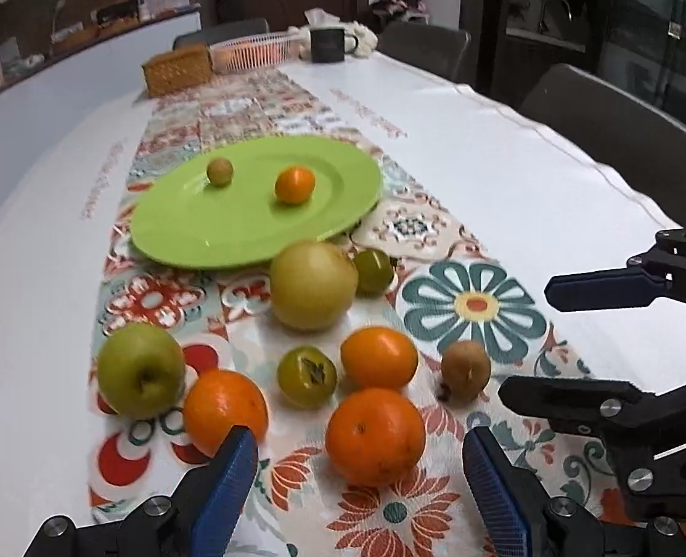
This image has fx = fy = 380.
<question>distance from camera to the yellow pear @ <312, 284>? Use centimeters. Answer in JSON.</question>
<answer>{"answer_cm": 18.9}</answer>
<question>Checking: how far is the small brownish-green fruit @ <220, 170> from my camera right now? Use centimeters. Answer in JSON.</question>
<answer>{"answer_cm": 33.2}</answer>
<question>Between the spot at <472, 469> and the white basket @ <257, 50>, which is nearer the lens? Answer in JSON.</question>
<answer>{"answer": "spot at <472, 469>"}</answer>
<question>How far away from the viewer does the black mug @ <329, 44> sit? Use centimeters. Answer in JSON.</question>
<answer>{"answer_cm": 80.9}</answer>
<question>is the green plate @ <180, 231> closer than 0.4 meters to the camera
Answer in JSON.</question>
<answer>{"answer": true}</answer>
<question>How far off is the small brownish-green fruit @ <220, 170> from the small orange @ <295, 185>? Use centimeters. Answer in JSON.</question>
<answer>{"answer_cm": 9.3}</answer>
